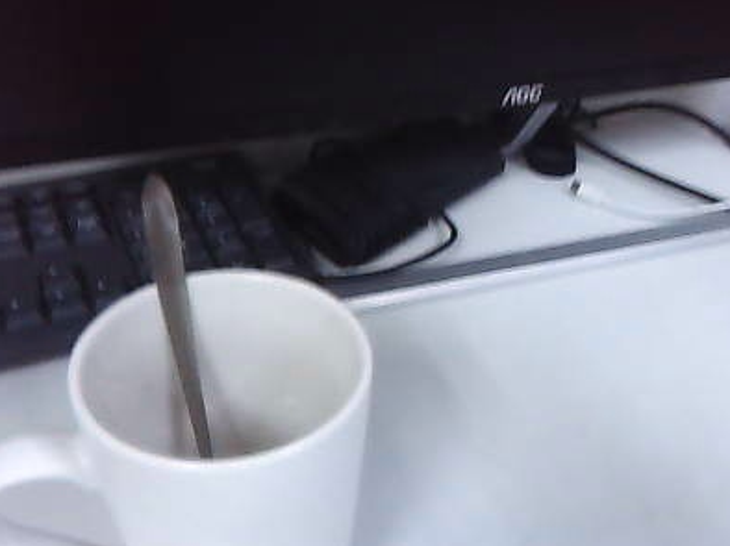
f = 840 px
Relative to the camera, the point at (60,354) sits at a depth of 421 millimeters.
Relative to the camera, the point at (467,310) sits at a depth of 463 millimeters.
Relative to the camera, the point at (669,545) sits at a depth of 343 millimeters.
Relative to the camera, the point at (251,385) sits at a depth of 303 millimeters.
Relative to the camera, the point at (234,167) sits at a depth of 517 millimeters.
